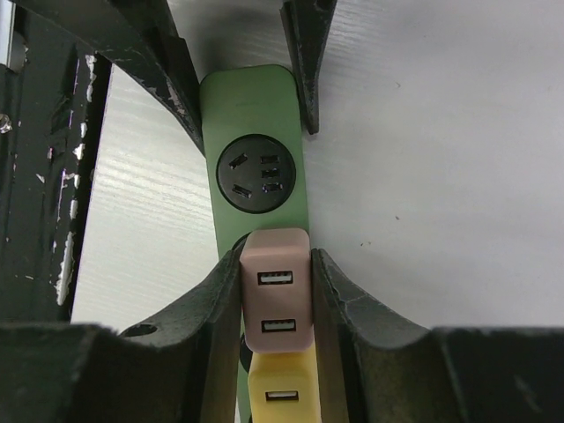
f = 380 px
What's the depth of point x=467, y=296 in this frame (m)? 0.217 m
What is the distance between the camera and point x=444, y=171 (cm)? 20.6 cm
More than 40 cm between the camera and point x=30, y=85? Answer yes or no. no
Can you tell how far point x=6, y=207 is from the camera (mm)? 222 mm
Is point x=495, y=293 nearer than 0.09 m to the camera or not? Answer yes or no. no
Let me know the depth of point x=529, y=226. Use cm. 20.8 cm
